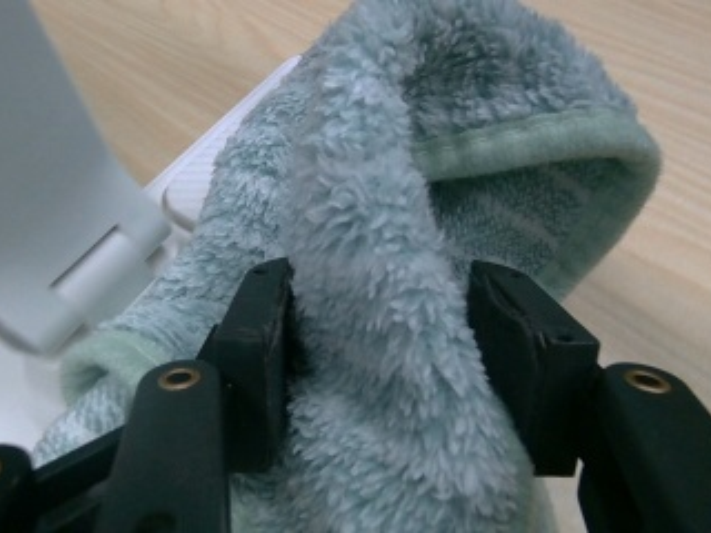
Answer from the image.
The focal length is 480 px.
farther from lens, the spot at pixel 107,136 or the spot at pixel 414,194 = The spot at pixel 107,136.
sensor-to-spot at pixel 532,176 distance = 10.4 cm.
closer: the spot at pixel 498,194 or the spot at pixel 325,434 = The spot at pixel 325,434.
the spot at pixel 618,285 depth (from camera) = 15.5 cm.
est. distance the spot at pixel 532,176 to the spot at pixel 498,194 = 0.8 cm.
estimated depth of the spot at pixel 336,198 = 7.6 cm.
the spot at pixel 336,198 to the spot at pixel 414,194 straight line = 1.2 cm.
